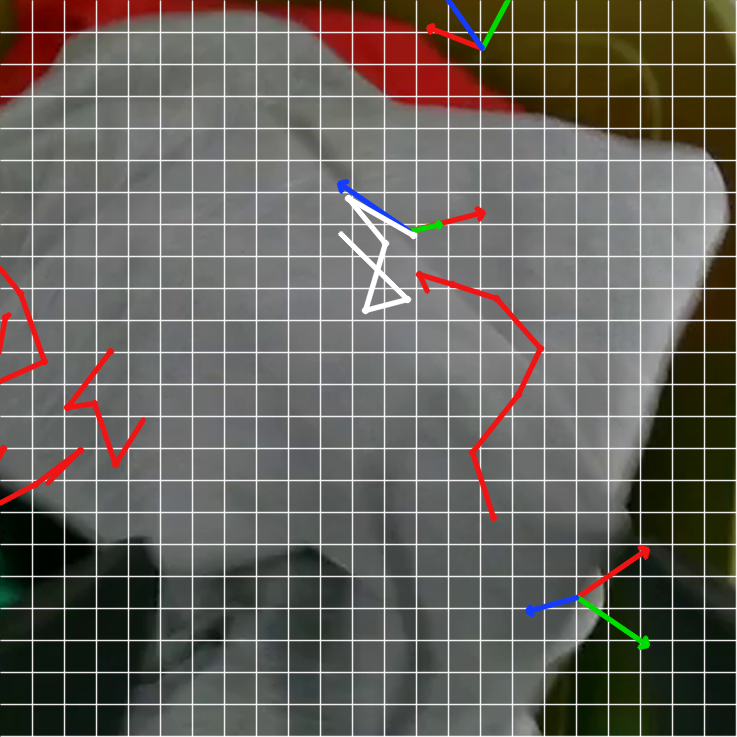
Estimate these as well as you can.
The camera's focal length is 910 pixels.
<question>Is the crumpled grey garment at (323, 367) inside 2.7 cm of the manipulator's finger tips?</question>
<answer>no</answer>
